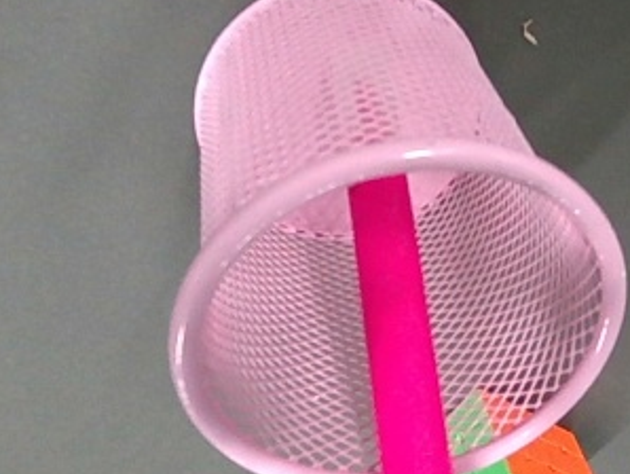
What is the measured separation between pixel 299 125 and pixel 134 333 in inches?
5.39

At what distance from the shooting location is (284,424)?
185mm

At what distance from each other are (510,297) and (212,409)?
0.270 feet

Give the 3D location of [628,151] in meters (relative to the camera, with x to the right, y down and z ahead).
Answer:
(0.101, -0.028, 0.252)

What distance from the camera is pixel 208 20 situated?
0.22m

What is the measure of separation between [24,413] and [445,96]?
0.641ft

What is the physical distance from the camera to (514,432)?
0.18m

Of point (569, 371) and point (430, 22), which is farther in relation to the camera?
point (430, 22)

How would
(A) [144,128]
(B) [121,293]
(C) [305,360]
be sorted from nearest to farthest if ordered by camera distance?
(C) [305,360], (A) [144,128], (B) [121,293]

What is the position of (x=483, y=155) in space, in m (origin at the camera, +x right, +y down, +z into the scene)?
(0.029, -0.014, 0.137)

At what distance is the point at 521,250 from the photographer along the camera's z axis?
20.6cm

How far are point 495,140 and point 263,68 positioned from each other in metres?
0.07

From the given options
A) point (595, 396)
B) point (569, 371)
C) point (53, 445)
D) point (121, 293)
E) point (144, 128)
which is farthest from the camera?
point (595, 396)

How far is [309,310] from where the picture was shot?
0.720ft

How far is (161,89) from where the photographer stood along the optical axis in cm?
22.7

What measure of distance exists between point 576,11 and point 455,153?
110 mm

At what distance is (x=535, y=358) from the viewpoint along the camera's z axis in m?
0.19

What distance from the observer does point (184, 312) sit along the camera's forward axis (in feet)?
0.49

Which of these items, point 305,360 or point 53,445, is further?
point 53,445

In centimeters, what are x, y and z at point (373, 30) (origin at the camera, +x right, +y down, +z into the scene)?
(1.4, -4.7, 19.0)

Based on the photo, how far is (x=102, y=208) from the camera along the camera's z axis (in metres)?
0.25

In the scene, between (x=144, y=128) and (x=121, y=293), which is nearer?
(x=144, y=128)

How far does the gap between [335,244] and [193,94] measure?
0.06m
